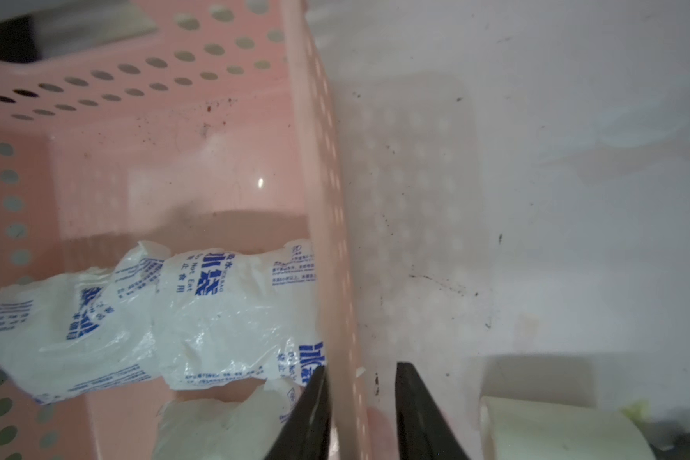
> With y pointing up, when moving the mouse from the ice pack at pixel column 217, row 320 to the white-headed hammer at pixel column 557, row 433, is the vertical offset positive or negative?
Negative.
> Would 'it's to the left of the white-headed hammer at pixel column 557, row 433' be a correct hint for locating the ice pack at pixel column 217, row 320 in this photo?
Yes.
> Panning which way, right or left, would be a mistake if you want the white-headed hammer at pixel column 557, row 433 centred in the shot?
Left.
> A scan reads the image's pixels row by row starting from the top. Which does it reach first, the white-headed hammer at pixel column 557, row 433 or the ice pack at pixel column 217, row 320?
The ice pack.
